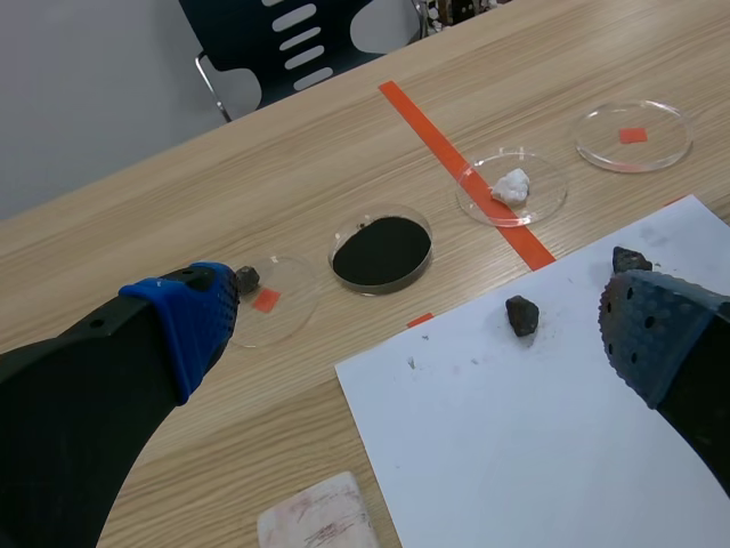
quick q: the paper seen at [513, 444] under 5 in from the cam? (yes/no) no
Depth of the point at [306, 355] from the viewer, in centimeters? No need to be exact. Somewhere near 34 cm.
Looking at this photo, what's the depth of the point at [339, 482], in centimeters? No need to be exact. About 26 cm from the camera.
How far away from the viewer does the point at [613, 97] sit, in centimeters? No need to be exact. I'd say 43 cm.
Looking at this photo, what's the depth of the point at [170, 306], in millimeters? Maybe 88 mm.
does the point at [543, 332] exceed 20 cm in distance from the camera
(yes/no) yes
